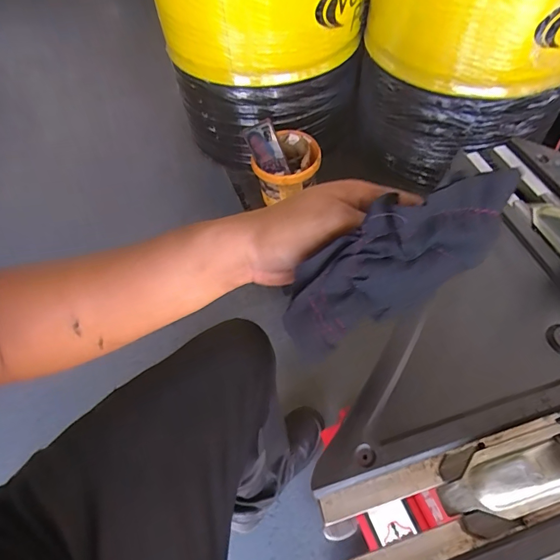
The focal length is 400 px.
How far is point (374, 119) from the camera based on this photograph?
109.8 centimetres

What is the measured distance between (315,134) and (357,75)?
189 millimetres

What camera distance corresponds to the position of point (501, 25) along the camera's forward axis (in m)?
0.819

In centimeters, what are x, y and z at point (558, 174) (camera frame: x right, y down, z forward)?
(34.6, -13.1, 49.6)

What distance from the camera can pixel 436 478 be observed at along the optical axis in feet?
1.062

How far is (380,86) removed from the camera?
1047 mm

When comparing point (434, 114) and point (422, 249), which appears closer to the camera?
point (422, 249)

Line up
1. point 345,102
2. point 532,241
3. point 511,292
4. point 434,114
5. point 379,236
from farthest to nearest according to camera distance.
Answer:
point 345,102, point 434,114, point 532,241, point 511,292, point 379,236

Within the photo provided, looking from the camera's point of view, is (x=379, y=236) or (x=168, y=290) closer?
(x=379, y=236)

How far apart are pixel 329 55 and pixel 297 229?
0.902 m

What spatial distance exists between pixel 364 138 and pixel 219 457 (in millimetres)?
987

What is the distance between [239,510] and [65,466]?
0.423m

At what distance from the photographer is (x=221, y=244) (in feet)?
0.930

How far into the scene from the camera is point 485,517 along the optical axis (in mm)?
306

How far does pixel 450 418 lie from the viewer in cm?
34.4

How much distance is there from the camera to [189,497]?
16.74 inches

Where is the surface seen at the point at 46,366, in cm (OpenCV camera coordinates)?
(-19.2, 7.1, 32.8)

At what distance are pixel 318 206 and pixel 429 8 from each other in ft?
2.998

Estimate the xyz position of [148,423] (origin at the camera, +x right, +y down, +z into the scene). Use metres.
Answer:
(-0.151, 0.166, 0.459)

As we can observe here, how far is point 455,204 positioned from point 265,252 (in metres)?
0.123

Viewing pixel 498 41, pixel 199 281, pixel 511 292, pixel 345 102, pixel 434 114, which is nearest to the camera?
pixel 199 281

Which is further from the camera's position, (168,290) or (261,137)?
(261,137)

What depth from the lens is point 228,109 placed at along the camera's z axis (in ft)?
3.474
